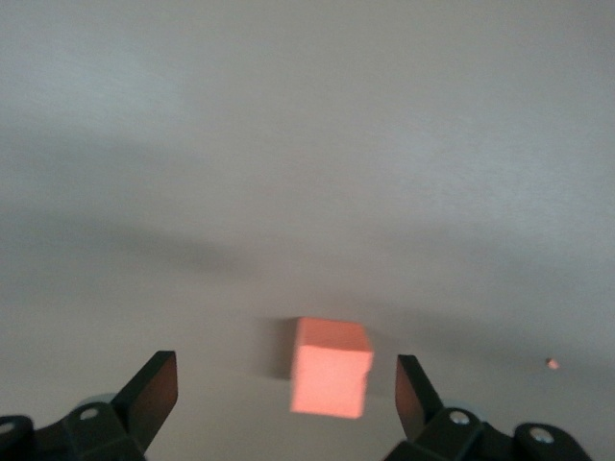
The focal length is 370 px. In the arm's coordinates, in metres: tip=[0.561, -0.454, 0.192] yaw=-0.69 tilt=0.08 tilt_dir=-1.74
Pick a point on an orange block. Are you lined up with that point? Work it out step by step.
Orange block: at (333, 352)
Spot straight below the gripper: (291, 270)
Error right in the image ~ 0.033 m
Error up in the image ~ -0.057 m
Image right, in the arm's axes = (cos(yaw), sin(yaw)) = (cos(-0.69), sin(-0.69)) = (0.771, -0.637)
Image up, in the arm's axes = (-sin(yaw), cos(yaw)) = (0.637, 0.771)
Move = error right * image right + error up * image up = 0.033 * (0.771, -0.637) + (-0.057) * (0.637, 0.771) = (-0.011, -0.065) m
Target = tip + move = (0.561, -0.454) + (-0.011, -0.065) = (0.550, -0.519) m
Length of the move = sqrt((-0.011)**2 + (-0.065)**2) = 0.066 m
Lined up (within 0.02 m)? 0.066 >= 0.02, so no
